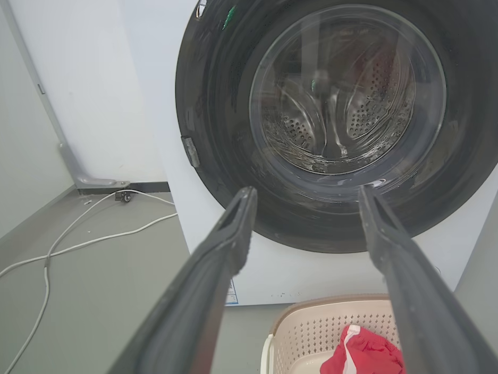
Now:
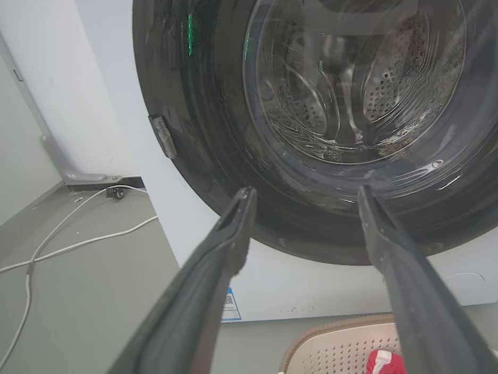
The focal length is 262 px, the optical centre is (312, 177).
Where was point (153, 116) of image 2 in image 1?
[185, 137]
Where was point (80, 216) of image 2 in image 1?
[91, 217]
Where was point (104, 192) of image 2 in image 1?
[113, 195]
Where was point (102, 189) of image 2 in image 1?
[111, 192]
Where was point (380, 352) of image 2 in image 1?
[351, 326]
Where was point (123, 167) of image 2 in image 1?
[131, 173]
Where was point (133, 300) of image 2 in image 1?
[143, 289]
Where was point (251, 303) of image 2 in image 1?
[247, 288]
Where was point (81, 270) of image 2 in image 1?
[94, 264]
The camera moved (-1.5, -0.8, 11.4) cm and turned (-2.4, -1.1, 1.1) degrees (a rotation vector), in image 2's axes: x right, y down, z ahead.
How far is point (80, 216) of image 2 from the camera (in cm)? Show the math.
In image 1: (91, 217)
Lens distortion: too large to triangulate
Estimated depth ≈ 90.8 cm
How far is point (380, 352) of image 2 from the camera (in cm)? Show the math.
In image 1: (351, 326)
Lens distortion: small
With the camera's turn undone = (351, 326) rotated by (2.4, 1.1, -1.1) degrees = (358, 311)
Parallax in y = 311 − 352 = -41 px
Pixels from centre = 311 − 177 = 134 px
Depth = (focal length × move down − pixels from centre × move ahead) / parallax = (262 × (-0.8) − 134 × 11.4) / (-41) = (-209.6 − 1527.6) / (-41) = -1737.2 / (-41) = 42.4 cm
